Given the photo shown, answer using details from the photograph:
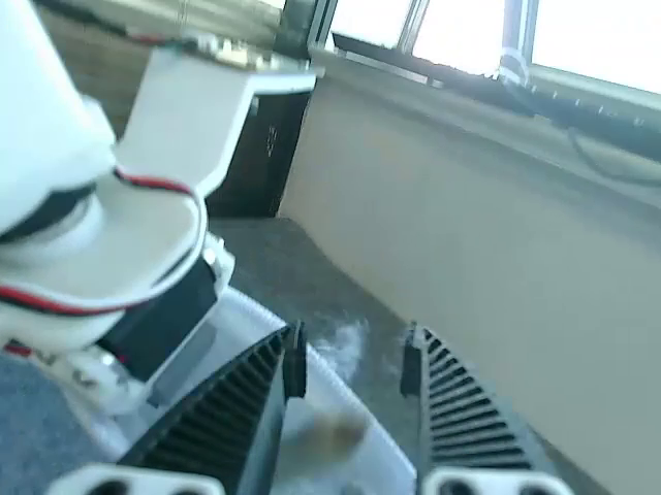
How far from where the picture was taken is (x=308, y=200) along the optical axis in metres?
0.673

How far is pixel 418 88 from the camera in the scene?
493 millimetres

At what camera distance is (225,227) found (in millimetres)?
629

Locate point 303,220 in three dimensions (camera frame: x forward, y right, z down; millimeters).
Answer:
(684, -58, -41)

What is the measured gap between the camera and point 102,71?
1.772ft

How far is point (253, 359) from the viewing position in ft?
0.349

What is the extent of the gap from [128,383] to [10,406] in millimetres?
261

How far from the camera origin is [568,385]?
41.9cm

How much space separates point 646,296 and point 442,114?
0.246 meters

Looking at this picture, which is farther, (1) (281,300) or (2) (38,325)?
(1) (281,300)

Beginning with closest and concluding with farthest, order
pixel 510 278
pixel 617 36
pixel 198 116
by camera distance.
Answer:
pixel 198 116
pixel 510 278
pixel 617 36

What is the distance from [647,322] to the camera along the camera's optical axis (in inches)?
14.53

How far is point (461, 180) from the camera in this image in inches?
19.11

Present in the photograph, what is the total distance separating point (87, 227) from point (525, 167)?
403 mm

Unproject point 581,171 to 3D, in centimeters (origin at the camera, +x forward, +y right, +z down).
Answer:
(37.5, 19.2, -6.1)

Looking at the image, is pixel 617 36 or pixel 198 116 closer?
pixel 198 116

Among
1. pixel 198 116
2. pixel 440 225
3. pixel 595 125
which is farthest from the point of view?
pixel 440 225

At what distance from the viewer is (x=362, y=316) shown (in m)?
0.533

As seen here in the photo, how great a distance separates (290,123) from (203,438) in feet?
2.071

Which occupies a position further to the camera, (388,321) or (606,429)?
(388,321)

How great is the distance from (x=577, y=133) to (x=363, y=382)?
28.0 centimetres

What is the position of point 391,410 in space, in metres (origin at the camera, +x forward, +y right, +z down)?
(0.410, 0.043, 0.144)

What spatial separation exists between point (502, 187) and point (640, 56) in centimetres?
45.6
